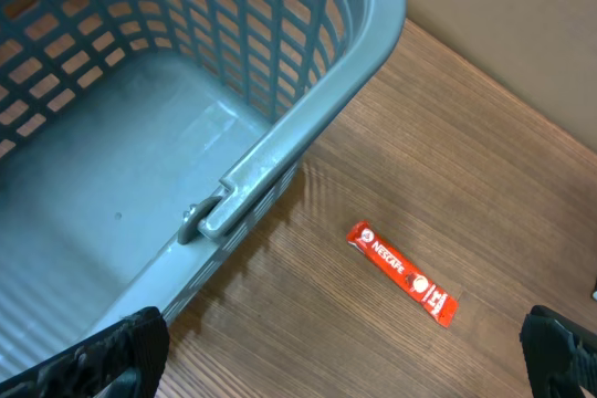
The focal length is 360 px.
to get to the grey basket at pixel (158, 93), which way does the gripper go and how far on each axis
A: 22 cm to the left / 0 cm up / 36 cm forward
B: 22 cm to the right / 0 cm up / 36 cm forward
A
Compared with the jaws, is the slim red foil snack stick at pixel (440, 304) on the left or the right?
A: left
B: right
B
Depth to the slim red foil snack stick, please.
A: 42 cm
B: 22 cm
A
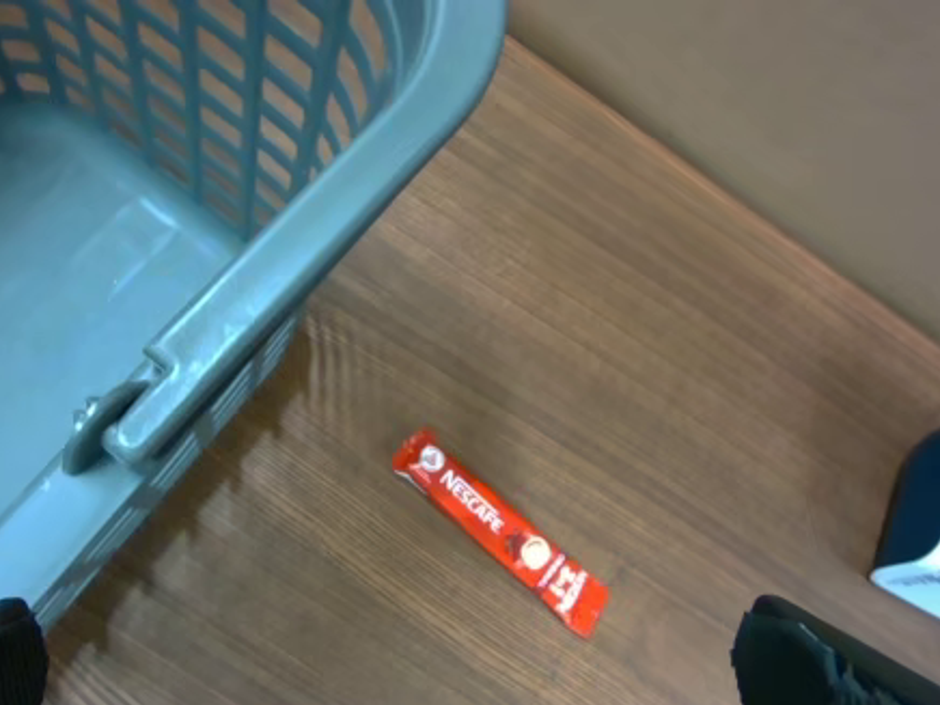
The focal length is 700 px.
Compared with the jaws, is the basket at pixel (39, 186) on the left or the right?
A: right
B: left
B
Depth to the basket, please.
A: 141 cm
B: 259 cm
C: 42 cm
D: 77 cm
C
